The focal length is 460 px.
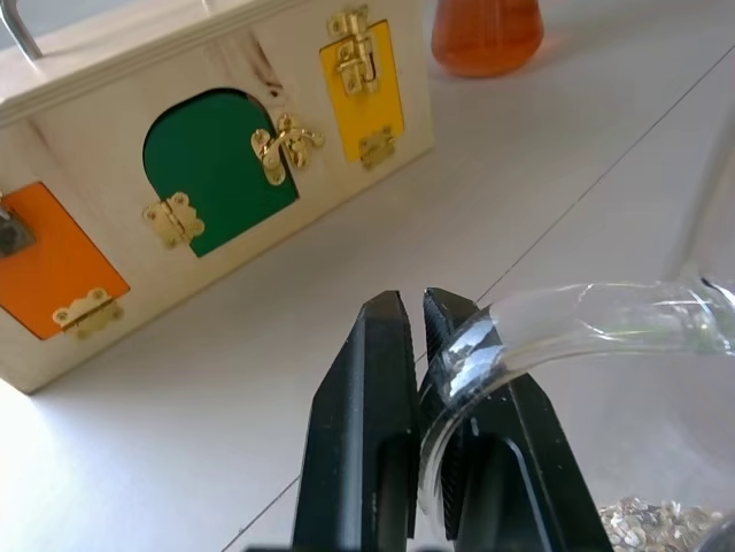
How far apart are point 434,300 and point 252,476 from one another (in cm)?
13.2

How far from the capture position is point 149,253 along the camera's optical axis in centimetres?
23.0

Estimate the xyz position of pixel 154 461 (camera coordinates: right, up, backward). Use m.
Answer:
(-0.091, -0.077, -0.193)

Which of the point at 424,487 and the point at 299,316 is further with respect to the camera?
the point at 299,316

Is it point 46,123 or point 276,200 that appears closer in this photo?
point 46,123

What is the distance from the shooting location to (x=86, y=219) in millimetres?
205

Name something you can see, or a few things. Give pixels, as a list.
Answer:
- clear handle (541, 322)

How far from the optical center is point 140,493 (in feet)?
0.606

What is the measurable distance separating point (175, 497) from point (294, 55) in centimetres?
20.9

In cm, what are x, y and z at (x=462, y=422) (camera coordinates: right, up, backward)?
(1.3, -2.0, -6.5)

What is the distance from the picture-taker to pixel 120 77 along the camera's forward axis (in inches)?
7.42

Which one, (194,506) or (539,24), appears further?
(539,24)

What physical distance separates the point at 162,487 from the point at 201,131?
15.9 centimetres

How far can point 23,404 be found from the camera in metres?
0.229

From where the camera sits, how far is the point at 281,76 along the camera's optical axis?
22.9 centimetres

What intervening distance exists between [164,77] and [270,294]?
0.116 m

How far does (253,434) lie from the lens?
0.634 ft

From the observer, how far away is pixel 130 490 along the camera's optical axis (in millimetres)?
186
